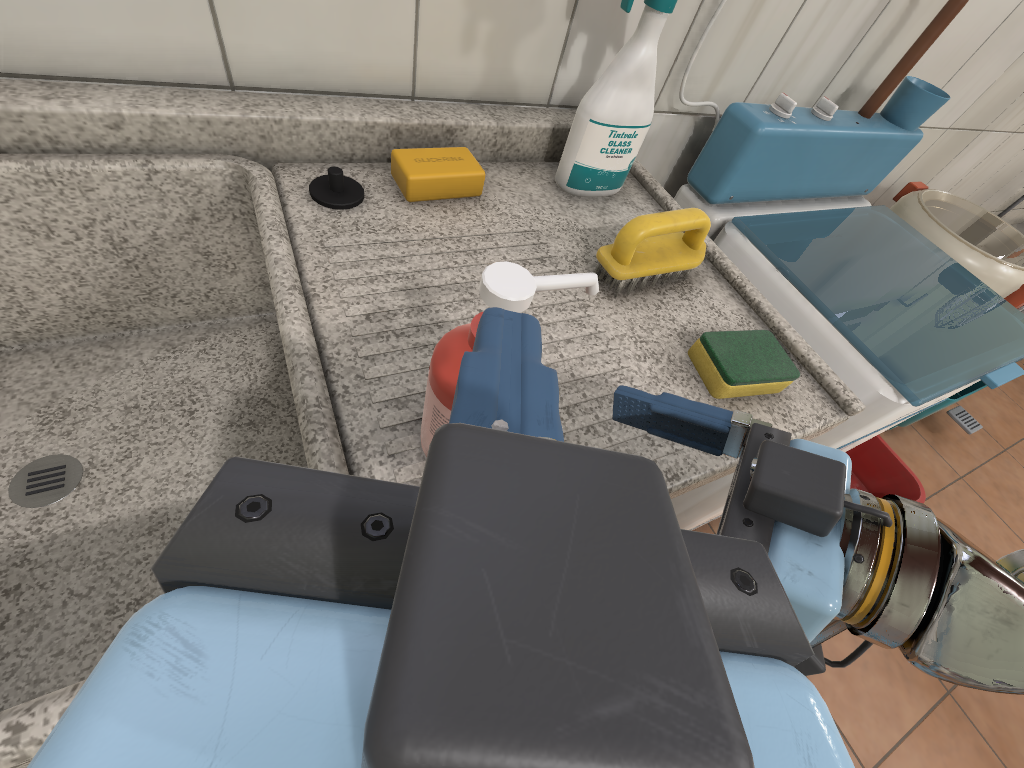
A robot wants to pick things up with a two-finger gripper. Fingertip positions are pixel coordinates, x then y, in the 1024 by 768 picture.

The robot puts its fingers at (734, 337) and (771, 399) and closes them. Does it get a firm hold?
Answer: Yes

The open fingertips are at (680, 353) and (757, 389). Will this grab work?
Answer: No

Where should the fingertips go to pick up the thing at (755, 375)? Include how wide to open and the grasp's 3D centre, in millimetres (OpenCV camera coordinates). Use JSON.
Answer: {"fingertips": [[689, 341], [751, 402]], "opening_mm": 88, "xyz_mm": [218, -14, 460]}

